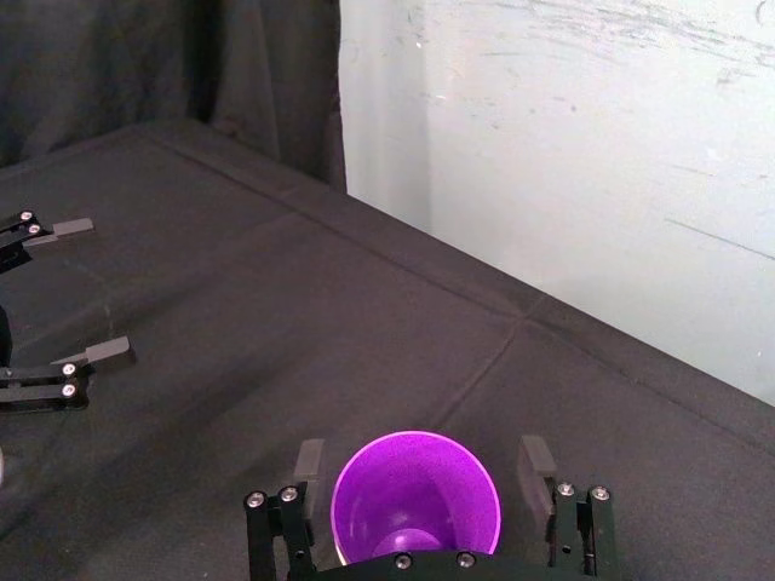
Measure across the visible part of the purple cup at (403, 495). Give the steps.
Physical span ≈ 6.4 cm
Edges: (333, 500), (494, 489)
Apparent span = √((494 - 333)² + (500 - 489)²) = 161 px
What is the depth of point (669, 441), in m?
0.300
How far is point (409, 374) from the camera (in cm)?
34.1
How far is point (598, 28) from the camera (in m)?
0.505
